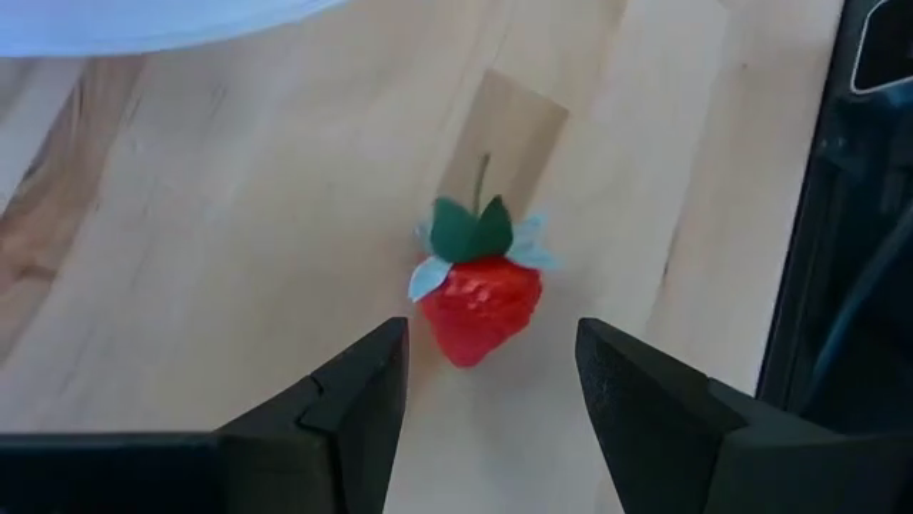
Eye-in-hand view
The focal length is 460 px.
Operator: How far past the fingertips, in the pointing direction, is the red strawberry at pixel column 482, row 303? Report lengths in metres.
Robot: 0.010
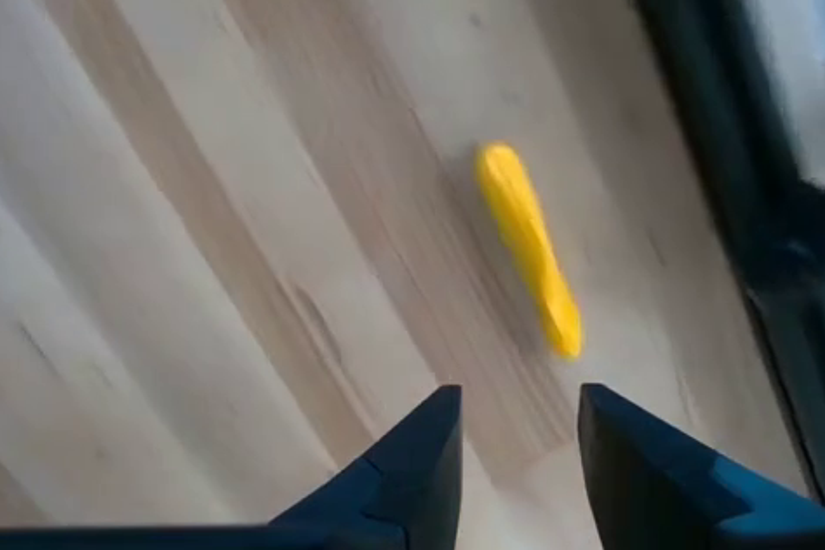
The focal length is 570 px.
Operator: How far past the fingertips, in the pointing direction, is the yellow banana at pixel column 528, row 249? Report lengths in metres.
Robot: 0.067
